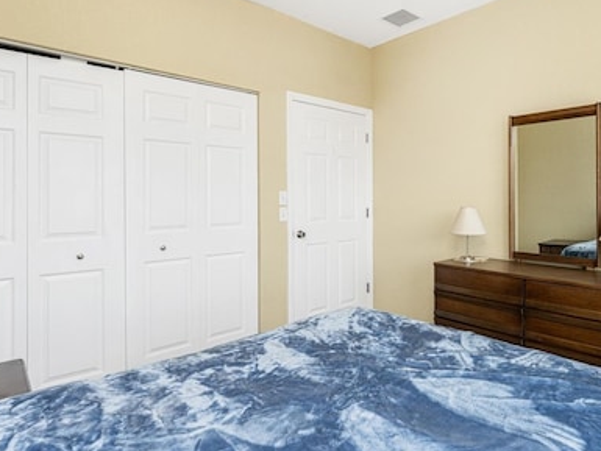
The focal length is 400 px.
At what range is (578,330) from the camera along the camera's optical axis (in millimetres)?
2070

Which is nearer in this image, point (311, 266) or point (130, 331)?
point (130, 331)

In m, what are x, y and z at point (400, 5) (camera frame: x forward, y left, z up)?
(2.96, -0.81, 1.77)

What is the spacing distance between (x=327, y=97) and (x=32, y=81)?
6.86ft

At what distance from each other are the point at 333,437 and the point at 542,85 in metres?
2.72

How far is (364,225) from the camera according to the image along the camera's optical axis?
4021 mm

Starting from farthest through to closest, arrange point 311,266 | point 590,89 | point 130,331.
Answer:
point 311,266 > point 130,331 > point 590,89

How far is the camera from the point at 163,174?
2928 millimetres

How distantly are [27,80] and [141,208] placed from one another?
922 millimetres

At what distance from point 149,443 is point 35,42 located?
2.34 meters

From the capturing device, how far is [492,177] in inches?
115

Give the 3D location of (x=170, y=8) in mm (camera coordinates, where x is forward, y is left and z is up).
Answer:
(2834, 854, 1499)

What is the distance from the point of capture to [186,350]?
311cm

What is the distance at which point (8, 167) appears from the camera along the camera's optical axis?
2.47 metres

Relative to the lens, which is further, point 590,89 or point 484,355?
point 590,89

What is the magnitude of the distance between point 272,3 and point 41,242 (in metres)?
2.28

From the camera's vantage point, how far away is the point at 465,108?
3.07m

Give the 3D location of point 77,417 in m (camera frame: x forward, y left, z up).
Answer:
(1.25, 0.57, -0.50)

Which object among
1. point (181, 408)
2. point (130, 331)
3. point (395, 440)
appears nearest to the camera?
point (395, 440)

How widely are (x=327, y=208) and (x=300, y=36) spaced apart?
1.54 meters

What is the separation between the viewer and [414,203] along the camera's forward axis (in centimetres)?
360

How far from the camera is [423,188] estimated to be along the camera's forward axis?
3494 millimetres

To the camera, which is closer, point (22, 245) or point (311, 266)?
point (22, 245)
